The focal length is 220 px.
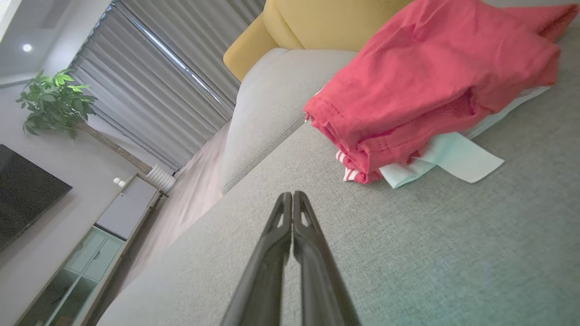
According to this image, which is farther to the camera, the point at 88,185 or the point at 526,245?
the point at 88,185

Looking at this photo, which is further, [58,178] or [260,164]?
[58,178]

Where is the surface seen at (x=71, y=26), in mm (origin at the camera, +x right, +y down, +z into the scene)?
(-2800, -1980, 2664)

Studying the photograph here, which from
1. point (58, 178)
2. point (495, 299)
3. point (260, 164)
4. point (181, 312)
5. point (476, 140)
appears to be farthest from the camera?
point (58, 178)

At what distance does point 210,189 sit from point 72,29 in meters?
3.045

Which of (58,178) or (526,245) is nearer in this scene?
(526,245)

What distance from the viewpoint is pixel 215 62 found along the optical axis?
3168 millimetres

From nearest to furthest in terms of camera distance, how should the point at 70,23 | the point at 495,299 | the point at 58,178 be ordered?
the point at 495,299 < the point at 58,178 < the point at 70,23

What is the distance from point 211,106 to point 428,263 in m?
3.781

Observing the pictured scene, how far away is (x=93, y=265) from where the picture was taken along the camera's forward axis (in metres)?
1.794

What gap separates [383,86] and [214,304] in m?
0.253

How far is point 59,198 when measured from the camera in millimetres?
2110

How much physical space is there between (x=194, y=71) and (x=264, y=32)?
55.40 inches

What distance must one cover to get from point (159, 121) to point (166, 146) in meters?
0.413

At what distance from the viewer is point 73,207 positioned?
2.229 meters

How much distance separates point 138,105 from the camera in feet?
10.826

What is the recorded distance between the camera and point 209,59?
10.307 ft

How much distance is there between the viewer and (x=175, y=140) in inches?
143.26

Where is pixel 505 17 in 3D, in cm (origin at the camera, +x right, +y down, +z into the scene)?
(15.5, -11.8, 15.0)

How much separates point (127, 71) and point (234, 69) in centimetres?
174.1

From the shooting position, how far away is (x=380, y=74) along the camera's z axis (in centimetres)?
17.7

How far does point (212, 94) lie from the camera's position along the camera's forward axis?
3379 mm

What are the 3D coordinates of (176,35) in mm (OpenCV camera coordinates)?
(-1528, -1963, 2945)
